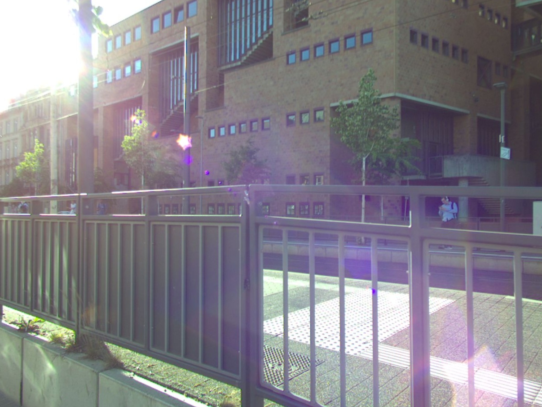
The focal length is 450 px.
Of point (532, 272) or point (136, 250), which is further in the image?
point (136, 250)

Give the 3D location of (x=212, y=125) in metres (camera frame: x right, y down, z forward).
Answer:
(-5.00, -6.44, 37.86)

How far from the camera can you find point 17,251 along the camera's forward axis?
3354mm

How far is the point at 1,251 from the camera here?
3.57 m

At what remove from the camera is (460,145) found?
1321 inches

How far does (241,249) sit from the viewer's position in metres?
15.1

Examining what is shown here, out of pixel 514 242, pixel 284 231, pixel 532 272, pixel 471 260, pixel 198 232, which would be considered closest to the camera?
pixel 532 272

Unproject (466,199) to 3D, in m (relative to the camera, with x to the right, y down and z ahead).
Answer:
(12.98, -0.27, 30.44)

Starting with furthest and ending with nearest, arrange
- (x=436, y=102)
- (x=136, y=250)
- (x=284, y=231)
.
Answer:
(x=436, y=102) → (x=284, y=231) → (x=136, y=250)

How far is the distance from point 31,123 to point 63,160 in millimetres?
8640

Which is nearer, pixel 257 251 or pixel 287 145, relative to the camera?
pixel 257 251

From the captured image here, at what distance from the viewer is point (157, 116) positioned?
147 feet

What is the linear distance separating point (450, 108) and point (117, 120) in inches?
1363

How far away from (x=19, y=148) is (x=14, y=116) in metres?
5.18

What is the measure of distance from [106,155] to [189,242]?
3671cm

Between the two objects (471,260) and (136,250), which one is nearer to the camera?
(471,260)

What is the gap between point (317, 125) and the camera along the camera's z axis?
31.2m

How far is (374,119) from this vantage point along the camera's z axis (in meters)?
15.2

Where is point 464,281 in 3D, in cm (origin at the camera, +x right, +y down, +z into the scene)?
(380, 148, 900)

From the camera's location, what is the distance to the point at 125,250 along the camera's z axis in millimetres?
16017

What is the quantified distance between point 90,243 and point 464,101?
26911mm

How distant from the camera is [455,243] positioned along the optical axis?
45.4 ft

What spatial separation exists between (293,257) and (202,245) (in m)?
4.18
